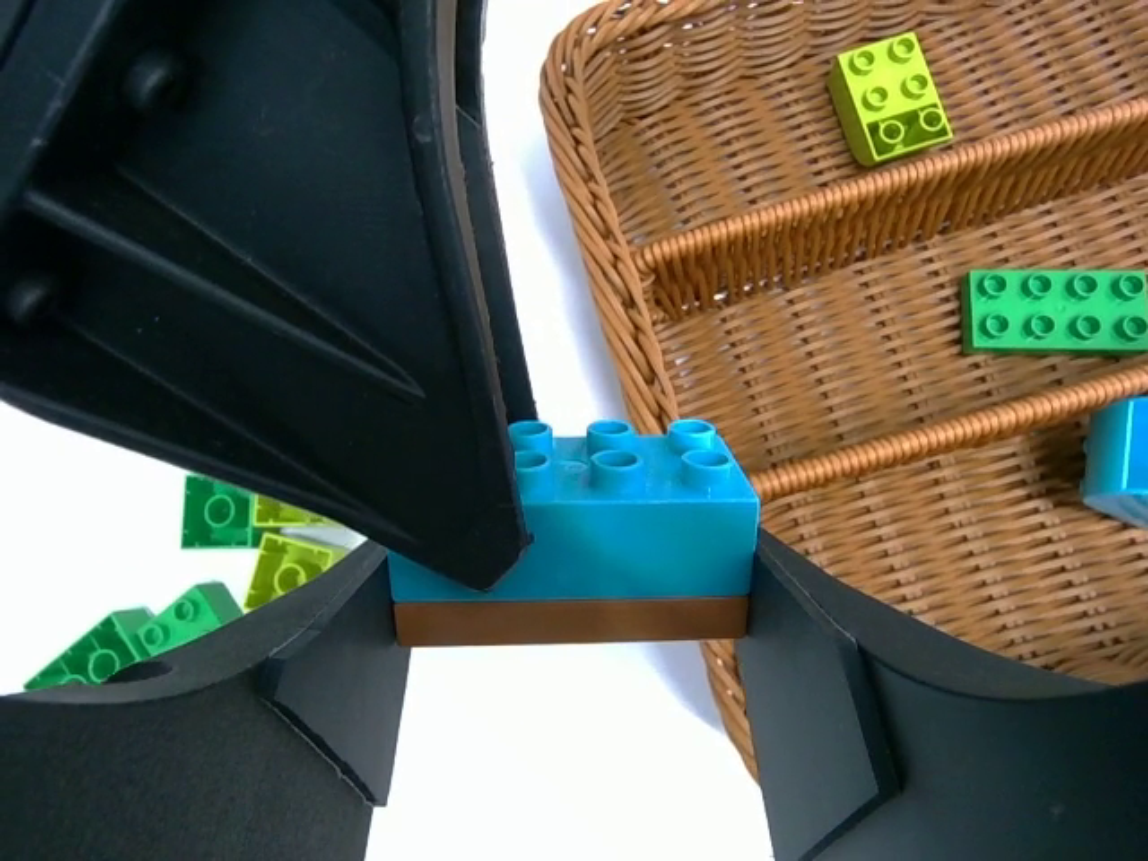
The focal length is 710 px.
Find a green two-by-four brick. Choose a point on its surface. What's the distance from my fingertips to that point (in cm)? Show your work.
Where the fingertips would meet: at (573, 541), depth ≈ 14.9 cm
Green two-by-four brick: at (1017, 309), depth ≈ 26.5 cm
Forward = object depth - fingertip depth = 26.5 - 14.9 = 11.6 cm
Right of the fingertips ≈ 16.6 cm
Down from the fingertips ≈ -7.1 cm
Straight-line distance = √(forward² + right² + down²) = √(11.6² + 16.6² + (-7.1)²) = 21.5 cm
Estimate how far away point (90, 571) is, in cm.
30.9
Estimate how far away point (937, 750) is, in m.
0.06
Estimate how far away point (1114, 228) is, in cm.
28.0
